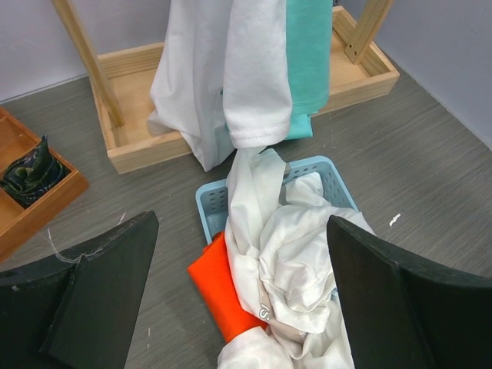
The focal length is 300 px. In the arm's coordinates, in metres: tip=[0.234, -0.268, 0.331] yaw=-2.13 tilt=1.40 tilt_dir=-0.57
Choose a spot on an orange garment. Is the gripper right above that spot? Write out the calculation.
Orange garment: at (209, 272)
Where the gripper would land: (229, 295)
Offset right in the image ≈ -0.024 m
Offset up in the image ≈ 0.023 m
Image right, in the arm's axes = (cos(yaw), sin(yaw)) = (cos(-2.13), sin(-2.13)) = (-0.531, -0.848)
Image up, in the arm's axes = (-sin(yaw), cos(yaw)) = (0.848, -0.531)
Move = offset right × image right + offset up × image up = -0.024 × (-0.531, -0.848) + 0.023 × (0.848, -0.531) = (0.032, 0.008) m
Target = tip + move = (0.234, -0.268) + (0.032, 0.008) = (0.266, -0.260) m
Length of the move = √(0.032² + 0.008²) = 0.033 m
Lined up (within 0.02 m)? 0.033 ≥ 0.02, so no
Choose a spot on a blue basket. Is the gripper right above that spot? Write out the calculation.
Blue basket: at (211, 196)
Where the gripper would land: (229, 295)
Offset right in the image ≈ -0.030 m
Offset up in the image ≈ 0.140 m
Image right, in the arm's axes = (cos(yaw), sin(yaw)) = (cos(-2.13), sin(-2.13)) = (-0.531, -0.848)
Image up, in the arm's axes = (-sin(yaw), cos(yaw)) = (0.848, -0.531)
Move = offset right × image right + offset up × image up = -0.030 × (-0.531, -0.848) + 0.140 × (0.848, -0.531) = (0.135, -0.049) m
Target = tip + move = (0.234, -0.268) + (0.135, -0.049) = (0.369, -0.317) m
Length of the move = √(0.135² + (-0.049)²) = 0.144 m
Lined up (within 0.02 m)? 0.144 ≥ 0.02, so no
